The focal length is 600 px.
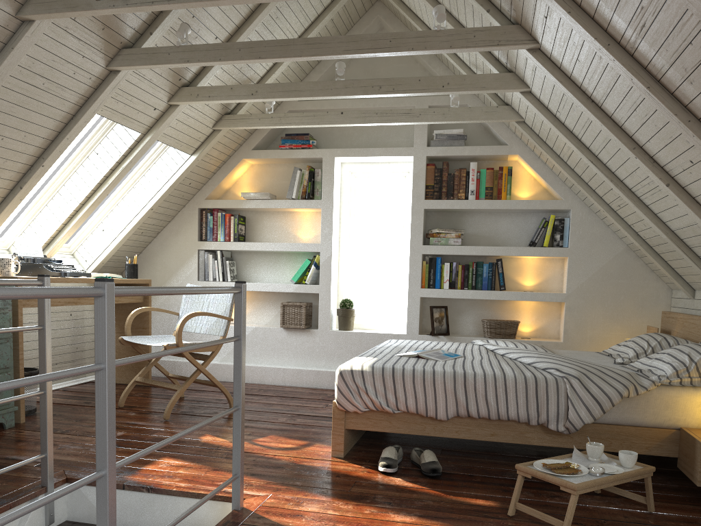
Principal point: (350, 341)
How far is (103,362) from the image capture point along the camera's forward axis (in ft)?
4.49

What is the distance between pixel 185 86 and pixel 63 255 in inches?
66.8

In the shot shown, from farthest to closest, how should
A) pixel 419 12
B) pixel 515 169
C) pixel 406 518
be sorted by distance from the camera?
pixel 515 169
pixel 419 12
pixel 406 518

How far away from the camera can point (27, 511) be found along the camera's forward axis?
1160 millimetres

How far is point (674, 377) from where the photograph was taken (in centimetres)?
256

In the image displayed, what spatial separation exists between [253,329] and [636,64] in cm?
343

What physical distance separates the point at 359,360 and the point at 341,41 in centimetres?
149

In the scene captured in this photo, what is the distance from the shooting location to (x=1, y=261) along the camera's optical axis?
332 centimetres

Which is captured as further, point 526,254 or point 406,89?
point 526,254

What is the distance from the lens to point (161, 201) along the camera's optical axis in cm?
446

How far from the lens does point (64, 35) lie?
8.93 feet

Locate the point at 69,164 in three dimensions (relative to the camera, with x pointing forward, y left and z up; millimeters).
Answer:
(3786, 1767, 1114)

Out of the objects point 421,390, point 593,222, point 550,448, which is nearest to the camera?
point 421,390

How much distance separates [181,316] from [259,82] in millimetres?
1706

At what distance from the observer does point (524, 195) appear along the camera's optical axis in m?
4.49

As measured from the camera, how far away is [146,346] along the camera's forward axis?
4.54 m

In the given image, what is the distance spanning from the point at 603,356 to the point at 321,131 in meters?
2.76

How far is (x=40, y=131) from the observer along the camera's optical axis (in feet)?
10.2

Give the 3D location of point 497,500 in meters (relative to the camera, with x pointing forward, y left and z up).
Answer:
(2.37, -0.58, -0.63)

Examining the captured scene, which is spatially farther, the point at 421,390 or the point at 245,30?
the point at 245,30

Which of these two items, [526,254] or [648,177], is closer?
[648,177]

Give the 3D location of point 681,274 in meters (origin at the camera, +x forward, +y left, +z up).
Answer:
(3.65, -2.00, 0.40)

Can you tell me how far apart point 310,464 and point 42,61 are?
221cm
